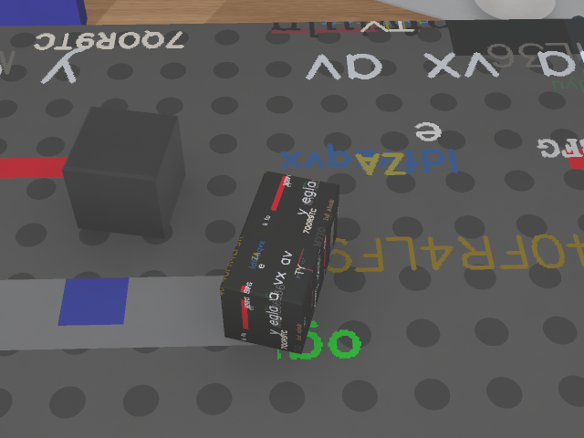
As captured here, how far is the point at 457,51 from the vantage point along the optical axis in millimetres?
521

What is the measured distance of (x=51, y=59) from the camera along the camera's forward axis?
515 mm

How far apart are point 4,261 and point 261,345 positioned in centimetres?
13.2

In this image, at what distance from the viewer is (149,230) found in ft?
1.379

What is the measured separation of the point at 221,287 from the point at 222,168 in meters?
0.112

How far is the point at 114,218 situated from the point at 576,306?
0.720 feet

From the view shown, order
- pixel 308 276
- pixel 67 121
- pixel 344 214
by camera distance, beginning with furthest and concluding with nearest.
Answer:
pixel 67 121 > pixel 344 214 > pixel 308 276

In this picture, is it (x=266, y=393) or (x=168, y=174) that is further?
(x=168, y=174)

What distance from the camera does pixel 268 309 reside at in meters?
0.362

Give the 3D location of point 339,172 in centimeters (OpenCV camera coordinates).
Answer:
(2.5, -2.4, 45.5)

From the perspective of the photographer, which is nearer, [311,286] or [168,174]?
[311,286]

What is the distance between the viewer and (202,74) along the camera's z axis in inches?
19.94

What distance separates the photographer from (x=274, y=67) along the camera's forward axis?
511 millimetres

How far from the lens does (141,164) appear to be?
39.7cm

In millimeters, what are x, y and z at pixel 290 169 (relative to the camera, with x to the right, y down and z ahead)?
(-1, -26, 456)

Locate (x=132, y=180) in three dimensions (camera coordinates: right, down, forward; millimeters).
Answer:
(-72, -18, 394)

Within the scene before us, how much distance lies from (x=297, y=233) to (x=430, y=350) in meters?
0.078

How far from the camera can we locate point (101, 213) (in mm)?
416

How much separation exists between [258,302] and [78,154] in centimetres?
11.4

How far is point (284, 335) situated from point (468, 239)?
0.111 m

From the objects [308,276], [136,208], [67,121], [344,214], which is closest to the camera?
[308,276]

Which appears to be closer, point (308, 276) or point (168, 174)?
point (308, 276)

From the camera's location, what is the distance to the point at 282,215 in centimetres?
38.4
